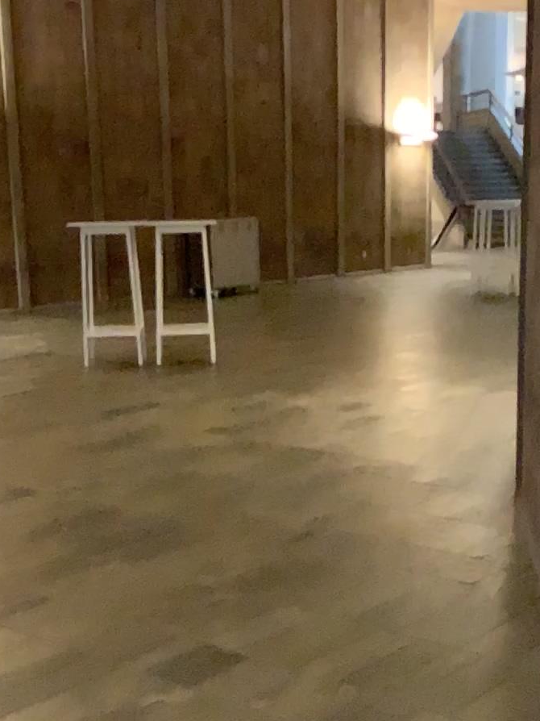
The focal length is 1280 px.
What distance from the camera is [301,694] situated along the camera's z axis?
3732mm

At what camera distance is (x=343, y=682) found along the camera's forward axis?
12.5 ft

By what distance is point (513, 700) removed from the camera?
367cm

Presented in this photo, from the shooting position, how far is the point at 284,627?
4.27m
